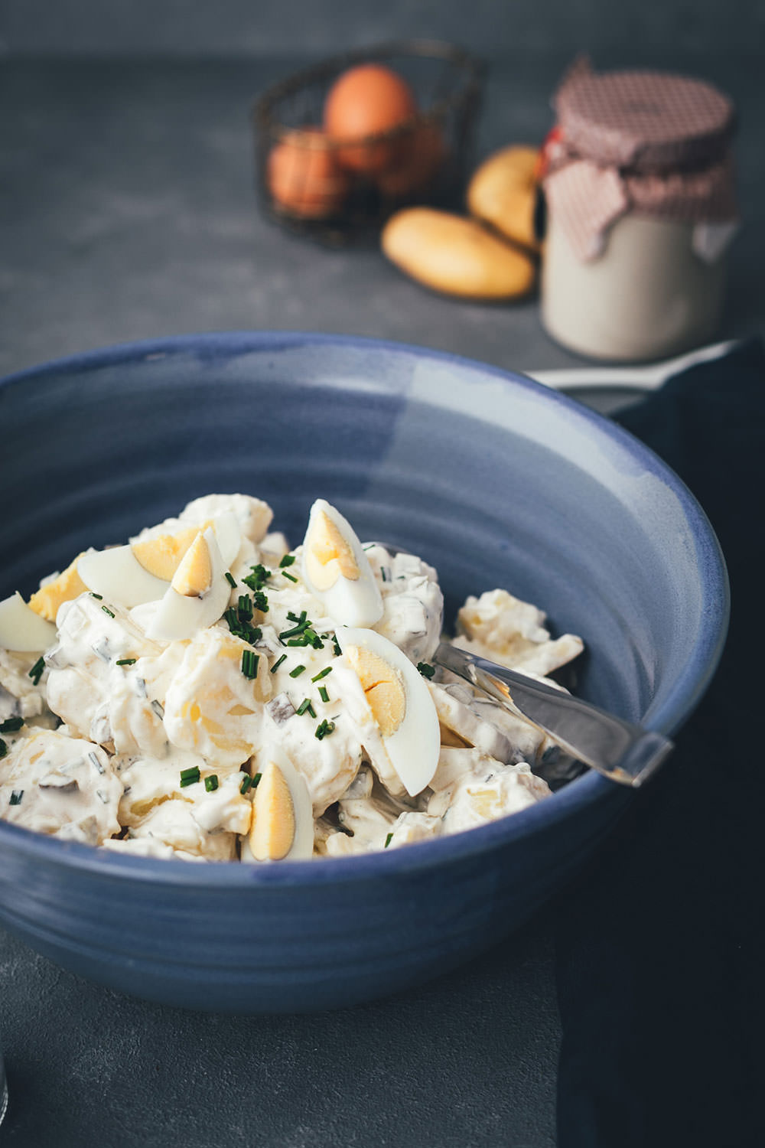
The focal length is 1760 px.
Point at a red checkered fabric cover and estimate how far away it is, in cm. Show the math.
Position in the image: (638, 151)
Edge pixels: (544, 170), (734, 131)
Size in pixels = sqrt((734 - 544)^2 + (170 - 131)^2) = 194 px
True size: about 8.8 cm
Distance from the camera = focal length * true size / size in pixels = 1760 * 8.8 / 194 = 79.8 cm
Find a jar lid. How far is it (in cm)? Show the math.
Position in the image: (642, 119)
Edge pixels: (553, 105), (732, 130)
Size in pixels = sqrt((732 - 553)^2 + (130 - 105)^2) = 181 px
True size: about 8.2 cm
Distance from the camera = focal length * true size / size in pixels = 1760 * 8.2 / 181 = 79.7 cm
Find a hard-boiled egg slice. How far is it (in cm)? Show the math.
Position in the image: (395, 704)
Edge pixels: (362, 629), (429, 782)
Size in pixels = sqrt((429 - 362)^2 + (782 - 629)^2) = 167 px
True size: about 5.2 cm
Distance from the camera = focal length * true size / size in pixels = 1760 * 5.2 / 167 = 54.8 cm
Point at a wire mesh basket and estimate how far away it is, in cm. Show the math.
Position in the image: (379, 158)
Edge pixels: (259, 197), (482, 84)
Size in pixels = sqrt((482 - 259)^2 + (197 - 84)^2) = 250 px
True size: about 13.7 cm
Distance from the camera = focal length * true size / size in pixels = 1760 * 13.7 / 250 = 96.4 cm
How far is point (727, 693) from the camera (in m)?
0.62
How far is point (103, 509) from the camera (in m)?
0.64
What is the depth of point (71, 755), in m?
0.55
